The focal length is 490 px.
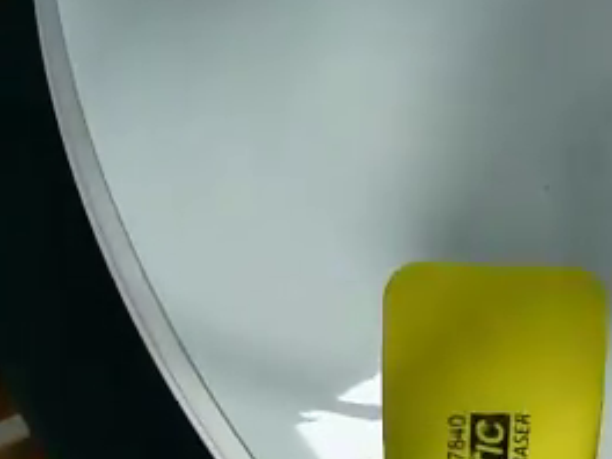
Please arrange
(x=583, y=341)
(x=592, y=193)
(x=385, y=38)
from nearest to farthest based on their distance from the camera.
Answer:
(x=583, y=341) → (x=592, y=193) → (x=385, y=38)

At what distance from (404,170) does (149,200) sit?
4.47 inches

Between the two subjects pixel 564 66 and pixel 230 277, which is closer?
pixel 564 66

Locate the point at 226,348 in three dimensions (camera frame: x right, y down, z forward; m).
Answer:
(-0.035, 0.048, 0.199)

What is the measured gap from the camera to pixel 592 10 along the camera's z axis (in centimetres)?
15.9

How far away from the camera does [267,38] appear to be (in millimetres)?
200

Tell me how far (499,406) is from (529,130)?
0.392 ft

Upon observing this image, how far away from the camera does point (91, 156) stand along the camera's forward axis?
226 mm

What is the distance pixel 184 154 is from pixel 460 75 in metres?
0.12

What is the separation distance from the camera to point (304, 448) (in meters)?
0.19

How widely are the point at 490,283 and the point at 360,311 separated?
0.323 ft

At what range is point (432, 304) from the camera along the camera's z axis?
8.9cm

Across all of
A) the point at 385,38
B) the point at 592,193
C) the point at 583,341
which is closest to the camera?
the point at 583,341

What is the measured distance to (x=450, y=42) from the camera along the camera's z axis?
0.578 ft

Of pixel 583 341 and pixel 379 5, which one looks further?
pixel 379 5

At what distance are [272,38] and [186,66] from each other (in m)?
0.04

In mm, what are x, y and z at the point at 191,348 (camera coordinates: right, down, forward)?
(-52, 49, 204)

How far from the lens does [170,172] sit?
0.690 feet

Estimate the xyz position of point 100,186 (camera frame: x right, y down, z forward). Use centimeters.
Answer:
(-10.2, -2.1, 22.3)

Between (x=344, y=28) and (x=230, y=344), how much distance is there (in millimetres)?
135

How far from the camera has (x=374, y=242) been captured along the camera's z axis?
18.1cm

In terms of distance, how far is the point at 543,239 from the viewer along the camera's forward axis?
0.16 m

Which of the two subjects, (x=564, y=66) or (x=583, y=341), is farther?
(x=564, y=66)
